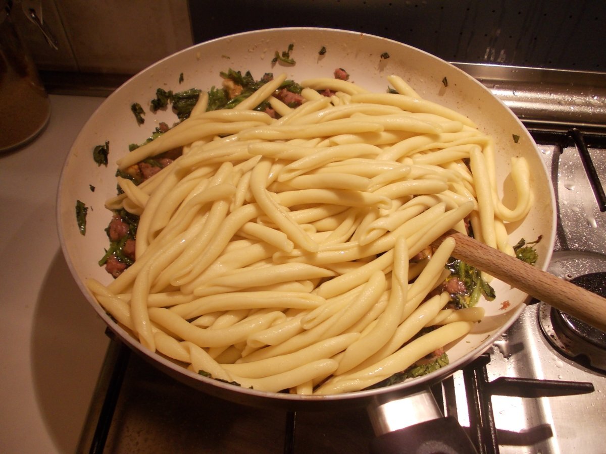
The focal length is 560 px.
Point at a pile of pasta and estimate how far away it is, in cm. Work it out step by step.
Location: (308, 235)
Edge pixels: (99, 302), (526, 169)
Apparent span = √((526 − 99)² + (302 − 169)²) = 447 px
Physical span ≈ 25.0 cm
Distance from the camera = focal length × physical span ÷ apparent span = 560 × 25.0 ÷ 447 = 31.3 cm
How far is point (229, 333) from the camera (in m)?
0.29
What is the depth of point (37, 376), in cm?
35.2
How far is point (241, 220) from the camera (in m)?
0.31
